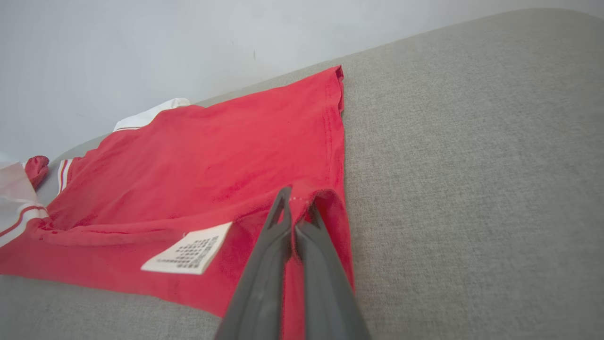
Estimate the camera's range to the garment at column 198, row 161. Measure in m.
0.250 m

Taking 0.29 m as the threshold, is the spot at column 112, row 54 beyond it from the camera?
Yes

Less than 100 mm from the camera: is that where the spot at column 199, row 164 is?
No

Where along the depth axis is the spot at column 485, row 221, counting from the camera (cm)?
13.0 cm

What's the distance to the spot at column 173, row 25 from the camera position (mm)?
458 mm

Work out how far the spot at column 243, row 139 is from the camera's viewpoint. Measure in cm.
25.1 cm

